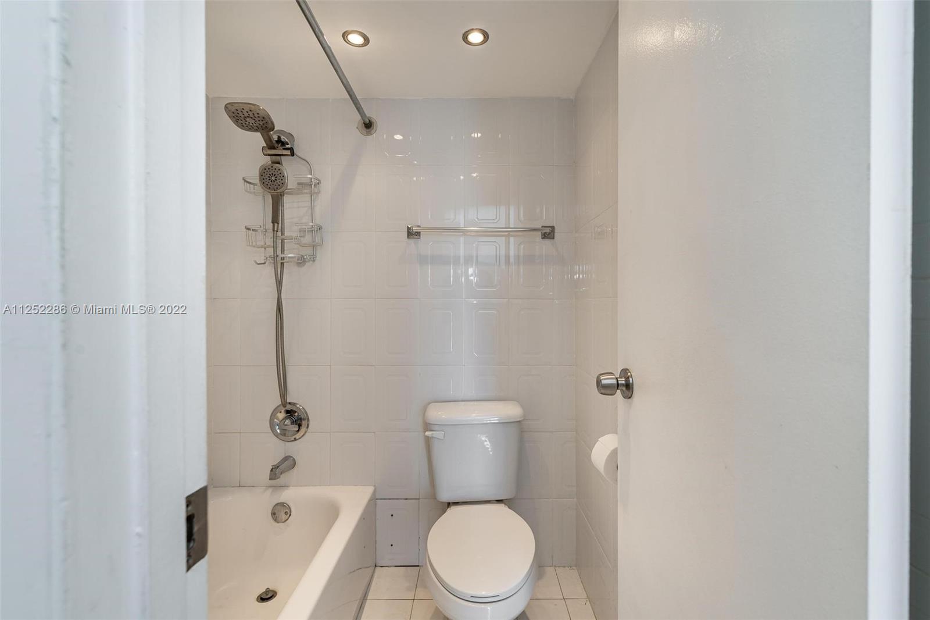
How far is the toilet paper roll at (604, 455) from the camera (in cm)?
111.2
